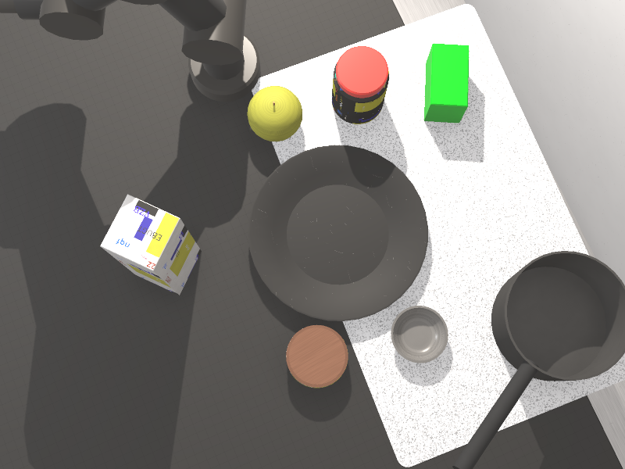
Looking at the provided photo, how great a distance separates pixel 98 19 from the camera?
3.493ft

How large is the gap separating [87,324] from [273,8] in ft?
1.806

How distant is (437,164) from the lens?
4.084ft

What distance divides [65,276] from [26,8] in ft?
1.226

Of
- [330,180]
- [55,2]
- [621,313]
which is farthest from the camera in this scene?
[330,180]

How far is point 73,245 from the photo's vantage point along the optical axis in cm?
121.7

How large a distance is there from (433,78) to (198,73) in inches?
13.44

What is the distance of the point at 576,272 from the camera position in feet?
3.926

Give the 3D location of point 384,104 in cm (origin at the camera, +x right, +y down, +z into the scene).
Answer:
(10.8, -19.5, 126.4)

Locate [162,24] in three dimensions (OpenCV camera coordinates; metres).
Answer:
(-0.230, -0.321, 1.289)

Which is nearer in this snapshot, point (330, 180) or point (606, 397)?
point (330, 180)

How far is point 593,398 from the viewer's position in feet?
5.855

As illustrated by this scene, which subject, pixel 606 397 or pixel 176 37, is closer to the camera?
pixel 176 37

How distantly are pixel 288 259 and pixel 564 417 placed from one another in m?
0.443

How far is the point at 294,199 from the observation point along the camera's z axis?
122.6cm

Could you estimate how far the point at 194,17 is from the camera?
104.6 cm

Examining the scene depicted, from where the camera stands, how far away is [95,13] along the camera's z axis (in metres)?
1.059
